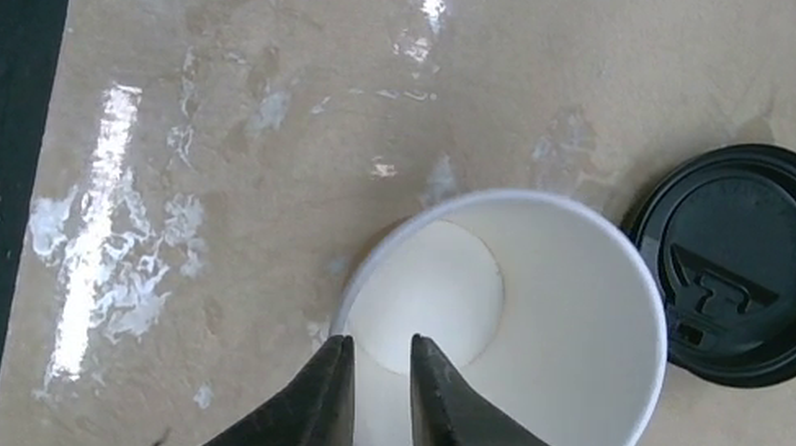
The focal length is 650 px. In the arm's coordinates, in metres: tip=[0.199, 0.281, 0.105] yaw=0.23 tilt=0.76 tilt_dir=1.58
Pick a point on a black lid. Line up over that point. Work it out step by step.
Black lid: at (751, 237)
Where the gripper would land: (331, 286)
Gap right in the picture ≈ 0.170 m
Gap up in the picture ≈ 0.017 m
Picture right, in the arm's axes = (cos(yaw), sin(yaw)) = (cos(0.23), sin(0.23)) = (0.974, 0.228)
Picture up, in the arm's axes = (-sin(yaw), cos(yaw)) = (-0.228, 0.974)
Move = gap right · picture right + gap up · picture up = 0.170 · (0.974, 0.228) + 0.017 · (-0.228, 0.974) = (0.162, 0.055) m
New position = tip + move = (0.199, 0.281) + (0.162, 0.055) = (0.361, 0.336) m
Distance to move = √(0.162² + 0.055²) = 0.171 m
Lined up before moving (within 0.02 m)? 0.171 ≥ 0.02, so no
